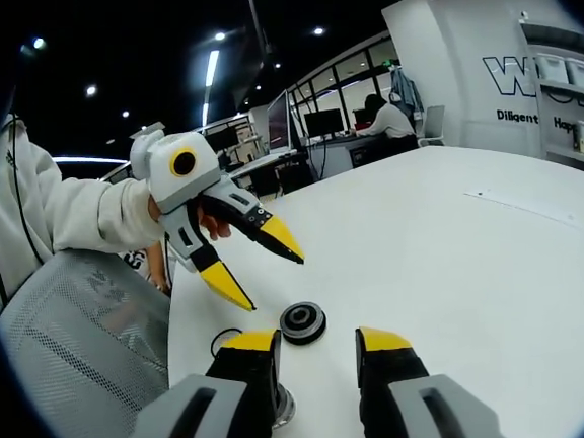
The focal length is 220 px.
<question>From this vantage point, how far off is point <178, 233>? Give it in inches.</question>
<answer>7.1 inches.</answer>
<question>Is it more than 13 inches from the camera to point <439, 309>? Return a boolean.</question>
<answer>False</answer>
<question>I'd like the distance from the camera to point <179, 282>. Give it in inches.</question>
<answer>13.7 inches.</answer>
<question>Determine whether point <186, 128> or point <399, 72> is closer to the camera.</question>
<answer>Point <399, 72>.</answer>
